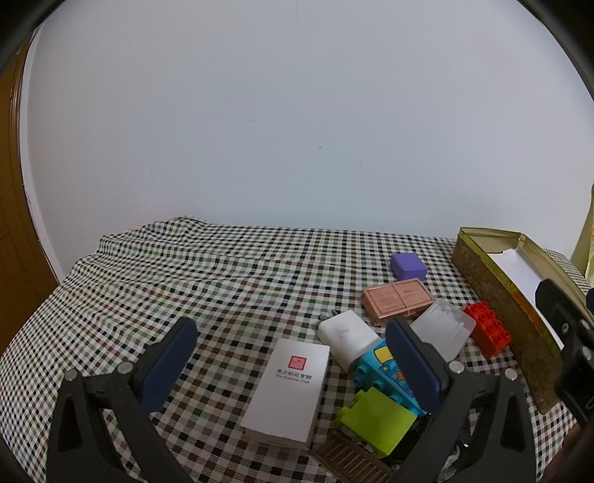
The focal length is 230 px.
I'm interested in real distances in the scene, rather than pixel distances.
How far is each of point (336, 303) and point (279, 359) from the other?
0.100m

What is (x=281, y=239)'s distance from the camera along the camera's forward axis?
1.149 ft

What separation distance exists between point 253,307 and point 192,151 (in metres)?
0.315

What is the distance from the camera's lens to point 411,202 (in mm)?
338

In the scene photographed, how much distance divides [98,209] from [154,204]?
248mm

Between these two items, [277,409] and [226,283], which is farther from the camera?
[226,283]

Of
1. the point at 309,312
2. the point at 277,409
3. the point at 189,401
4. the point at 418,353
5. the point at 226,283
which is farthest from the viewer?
the point at 226,283

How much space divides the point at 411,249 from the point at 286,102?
29.9 centimetres

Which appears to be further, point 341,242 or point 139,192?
point 139,192

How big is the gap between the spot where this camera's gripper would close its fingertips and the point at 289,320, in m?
0.081

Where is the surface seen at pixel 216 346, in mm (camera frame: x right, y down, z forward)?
(-64, 80, 181)

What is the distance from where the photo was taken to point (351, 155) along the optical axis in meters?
0.324

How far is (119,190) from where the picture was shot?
0.425 metres

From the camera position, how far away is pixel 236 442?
0.109 metres

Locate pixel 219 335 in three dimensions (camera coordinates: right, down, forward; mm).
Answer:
(-65, 73, 192)

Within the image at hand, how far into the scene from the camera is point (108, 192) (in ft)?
1.416

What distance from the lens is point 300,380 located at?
0.428 feet

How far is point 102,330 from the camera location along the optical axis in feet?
0.592

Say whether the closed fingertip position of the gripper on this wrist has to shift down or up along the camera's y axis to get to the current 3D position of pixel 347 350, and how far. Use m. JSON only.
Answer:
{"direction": "down", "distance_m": 0.036}

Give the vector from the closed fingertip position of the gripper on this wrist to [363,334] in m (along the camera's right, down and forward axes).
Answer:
(0.057, 0.027, 0.035)

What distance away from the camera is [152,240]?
0.355 meters

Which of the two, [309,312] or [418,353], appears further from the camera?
[309,312]

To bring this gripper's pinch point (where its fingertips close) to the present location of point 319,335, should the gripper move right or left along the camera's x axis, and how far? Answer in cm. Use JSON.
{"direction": "right", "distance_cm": 2.5}

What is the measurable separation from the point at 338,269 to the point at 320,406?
6.72 inches

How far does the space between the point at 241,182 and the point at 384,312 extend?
12.15 inches

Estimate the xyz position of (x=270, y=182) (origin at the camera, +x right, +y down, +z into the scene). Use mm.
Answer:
(-34, -122, 369)

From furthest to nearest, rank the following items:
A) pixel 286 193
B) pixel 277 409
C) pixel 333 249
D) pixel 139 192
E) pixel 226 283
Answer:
pixel 139 192 > pixel 286 193 > pixel 333 249 > pixel 226 283 > pixel 277 409
